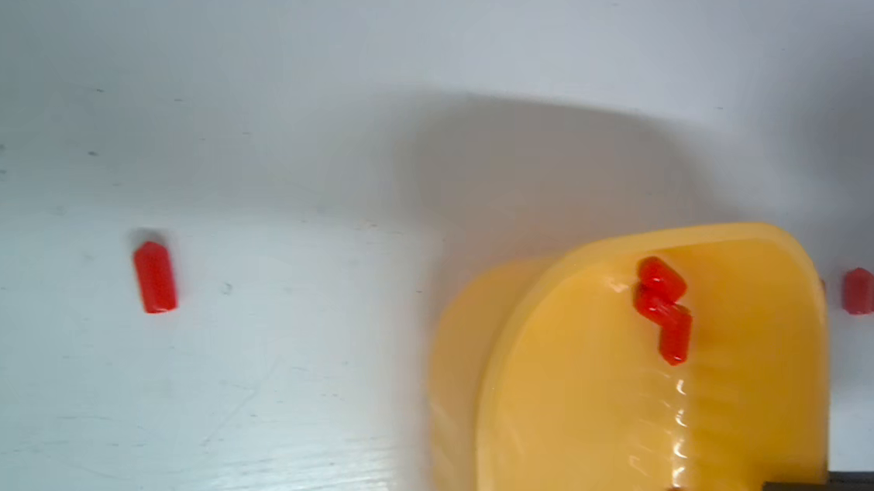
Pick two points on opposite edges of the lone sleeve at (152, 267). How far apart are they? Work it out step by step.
True size ~ 2.4 cm
Endpoints: (147, 241), (162, 312)
Size in pixels = sqrt((162 - 147)**2 + (312 - 241)**2) = 73 px
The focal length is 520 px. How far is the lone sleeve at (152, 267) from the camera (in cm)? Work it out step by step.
Distance = focal length * true size / size in pixels = 520 * 2.4 / 73 = 17.1 cm
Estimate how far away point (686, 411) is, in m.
0.261
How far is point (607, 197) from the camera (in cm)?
24.3
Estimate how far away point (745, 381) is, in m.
0.237
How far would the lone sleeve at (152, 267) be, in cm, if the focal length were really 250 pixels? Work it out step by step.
Distance = focal length * true size / size in pixels = 250 * 2.4 / 73 = 8.2 cm
